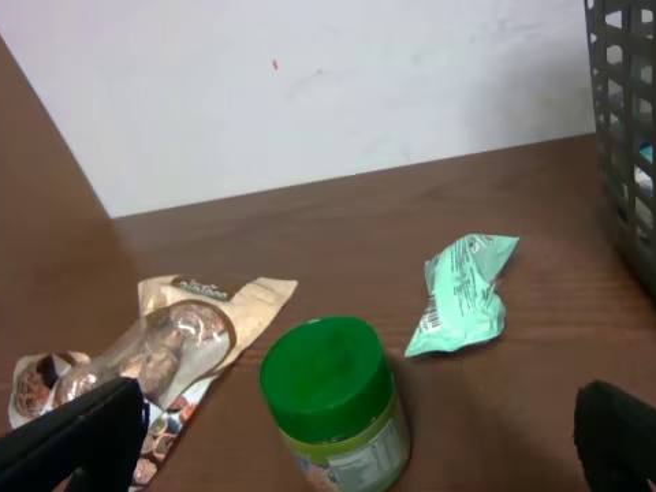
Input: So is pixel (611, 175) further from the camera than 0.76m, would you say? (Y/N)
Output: N
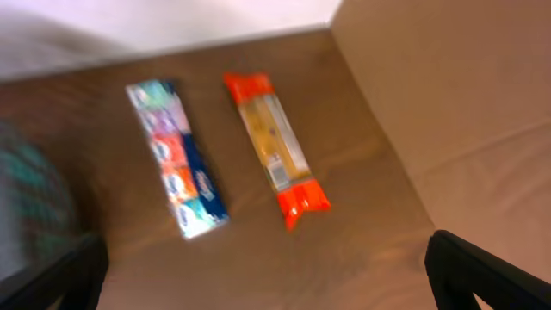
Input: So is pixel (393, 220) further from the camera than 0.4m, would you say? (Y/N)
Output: Y
